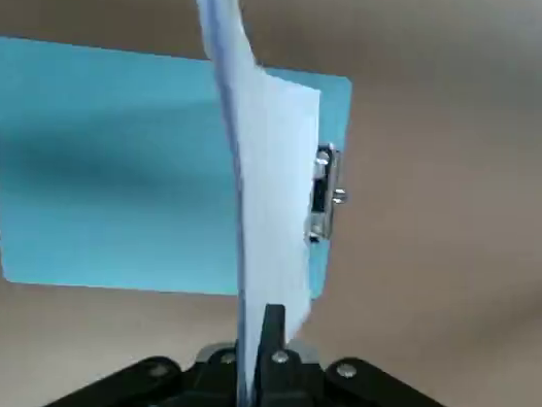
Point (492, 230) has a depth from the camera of 40.4 centimeters.
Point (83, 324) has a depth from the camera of 40.5 centimeters.
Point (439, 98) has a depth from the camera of 36.4 centimeters.
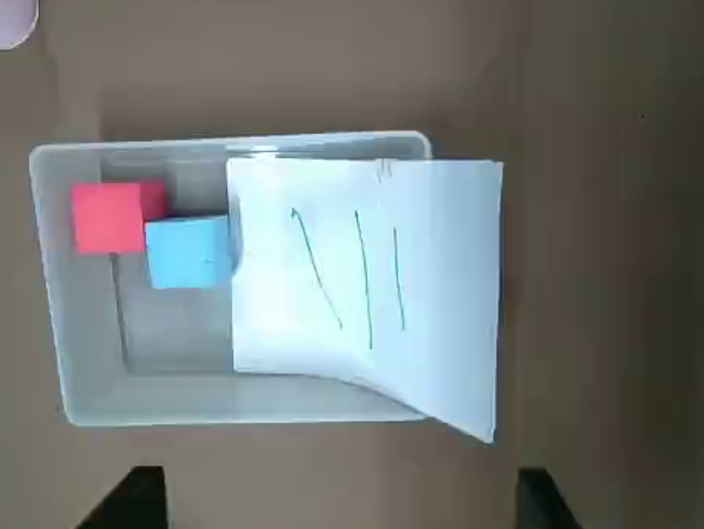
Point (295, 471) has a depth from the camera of 62.8 centimeters.
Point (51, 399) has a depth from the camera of 62.9 centimeters.
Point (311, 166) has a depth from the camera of 57.4 centimeters.
